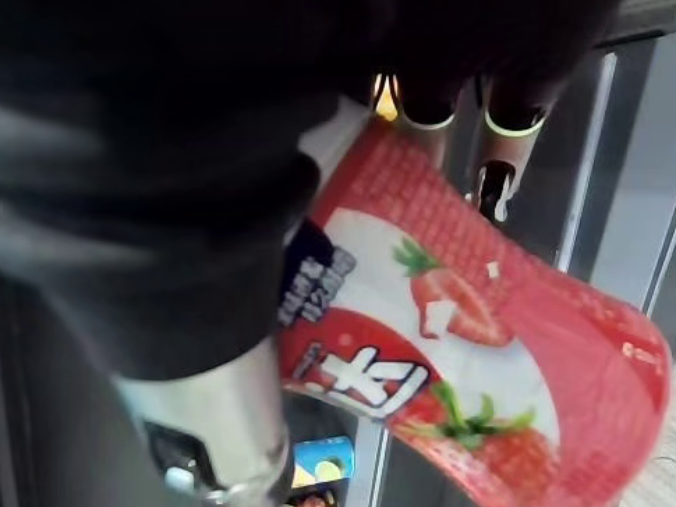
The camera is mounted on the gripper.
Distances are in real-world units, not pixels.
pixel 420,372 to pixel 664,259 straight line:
26 inches.
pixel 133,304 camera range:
2 inches.
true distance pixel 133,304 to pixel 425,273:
2 inches.
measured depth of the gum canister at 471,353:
3 inches.
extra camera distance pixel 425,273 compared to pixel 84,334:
1 inch.
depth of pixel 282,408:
3 inches.
